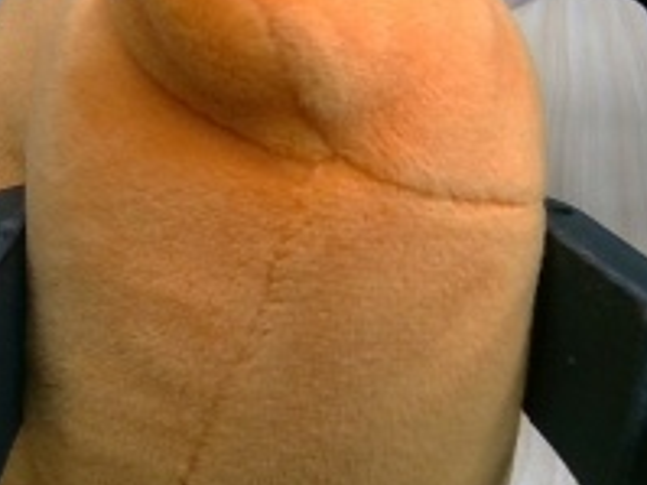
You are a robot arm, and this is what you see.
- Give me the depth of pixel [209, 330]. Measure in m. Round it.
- Close to 0.06 meters.
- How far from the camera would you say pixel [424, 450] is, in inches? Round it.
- Around 3 inches.
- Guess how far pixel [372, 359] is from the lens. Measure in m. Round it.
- About 0.06 meters from the camera.
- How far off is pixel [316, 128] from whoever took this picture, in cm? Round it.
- The camera is 6 centimeters from pixel [316, 128].
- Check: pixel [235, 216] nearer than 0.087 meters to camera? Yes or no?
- yes
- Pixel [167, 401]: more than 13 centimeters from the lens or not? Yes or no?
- no
